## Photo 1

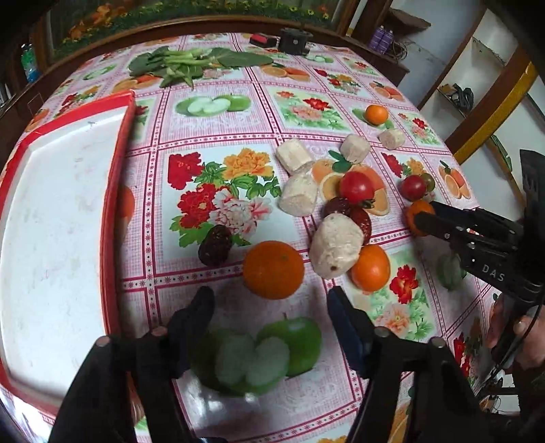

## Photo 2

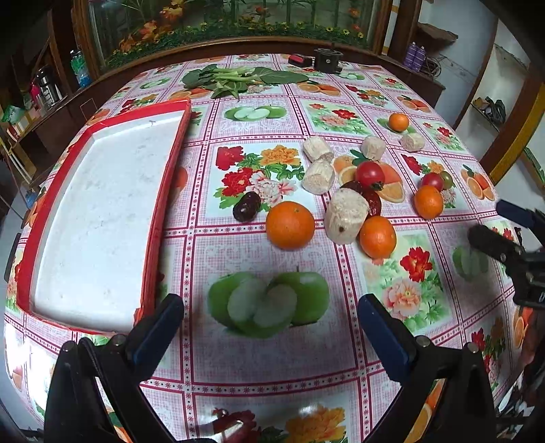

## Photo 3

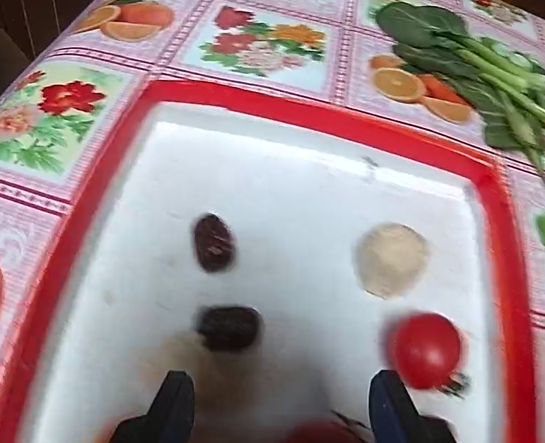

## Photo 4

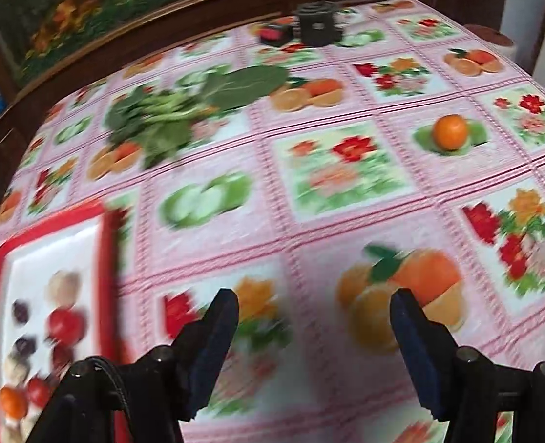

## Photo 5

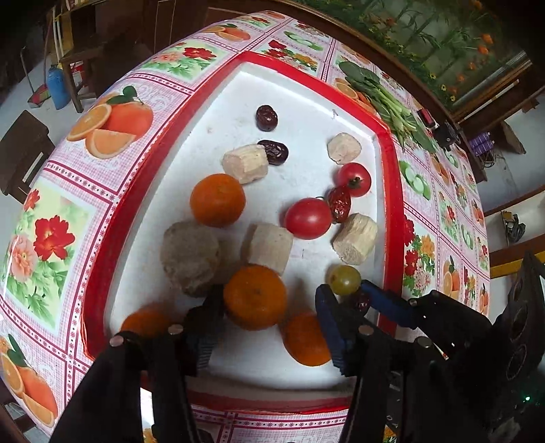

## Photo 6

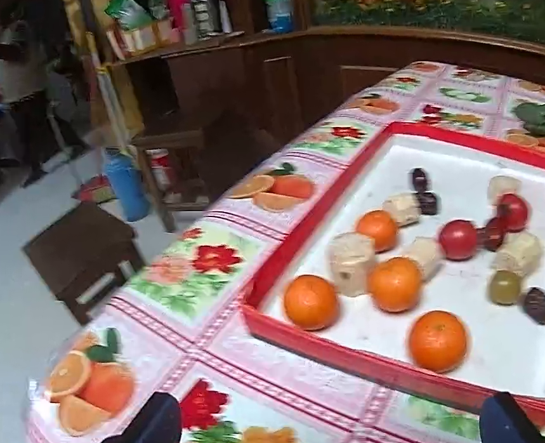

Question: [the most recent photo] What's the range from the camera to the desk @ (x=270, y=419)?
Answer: 19.6 centimetres

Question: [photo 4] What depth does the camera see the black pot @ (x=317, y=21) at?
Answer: 35.6 centimetres

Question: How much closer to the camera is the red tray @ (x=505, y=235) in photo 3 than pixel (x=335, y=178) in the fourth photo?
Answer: 4.0 centimetres

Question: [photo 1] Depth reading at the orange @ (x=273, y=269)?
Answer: 10.9 centimetres

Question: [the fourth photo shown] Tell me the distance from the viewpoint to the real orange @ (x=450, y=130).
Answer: 21.8 centimetres

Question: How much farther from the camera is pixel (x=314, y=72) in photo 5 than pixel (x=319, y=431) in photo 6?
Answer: 5.8 centimetres

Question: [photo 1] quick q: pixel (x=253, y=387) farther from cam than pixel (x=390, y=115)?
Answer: no

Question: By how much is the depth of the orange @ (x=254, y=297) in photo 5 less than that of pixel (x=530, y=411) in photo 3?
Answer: 4.7 centimetres

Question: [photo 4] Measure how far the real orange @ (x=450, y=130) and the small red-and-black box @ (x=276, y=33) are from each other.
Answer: 31.0 centimetres

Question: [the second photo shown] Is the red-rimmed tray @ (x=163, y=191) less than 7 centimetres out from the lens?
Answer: no

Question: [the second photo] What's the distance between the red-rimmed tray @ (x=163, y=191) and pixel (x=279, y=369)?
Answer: 16.2 centimetres

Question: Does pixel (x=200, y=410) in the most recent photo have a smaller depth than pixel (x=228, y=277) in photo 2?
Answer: no

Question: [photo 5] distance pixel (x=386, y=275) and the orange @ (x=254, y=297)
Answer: 12.6 centimetres

